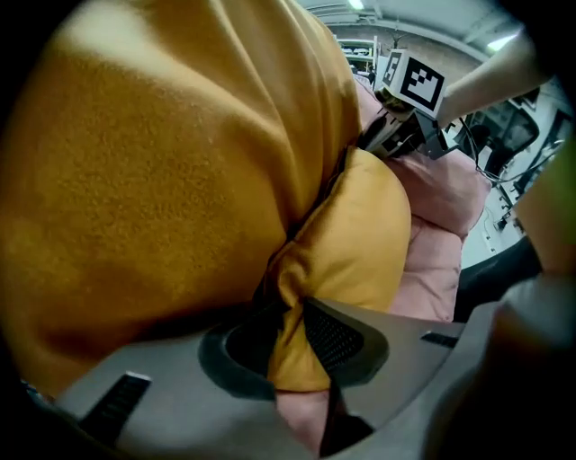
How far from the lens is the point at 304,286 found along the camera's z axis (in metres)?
0.107

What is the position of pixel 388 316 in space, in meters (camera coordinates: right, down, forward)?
(0.054, 0.046, 0.056)

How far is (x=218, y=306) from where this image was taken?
7.7 centimetres

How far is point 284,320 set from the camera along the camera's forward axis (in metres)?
0.100

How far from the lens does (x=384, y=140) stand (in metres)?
0.155

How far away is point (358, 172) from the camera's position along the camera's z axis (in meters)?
0.164

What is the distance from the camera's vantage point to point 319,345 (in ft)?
0.278

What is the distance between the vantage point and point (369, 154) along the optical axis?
176mm

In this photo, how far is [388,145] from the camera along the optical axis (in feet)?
0.524

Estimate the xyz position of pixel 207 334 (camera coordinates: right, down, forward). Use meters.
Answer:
(-0.037, 0.047, 0.047)

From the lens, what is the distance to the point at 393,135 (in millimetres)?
142
